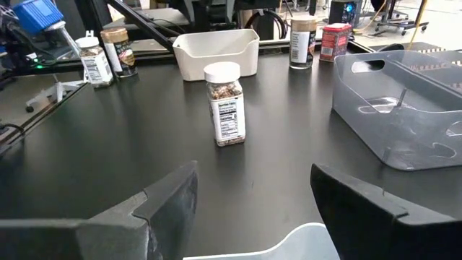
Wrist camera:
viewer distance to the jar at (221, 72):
28.0 centimeters.
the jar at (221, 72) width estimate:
4.5 centimeters.
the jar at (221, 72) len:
11.3 centimeters.
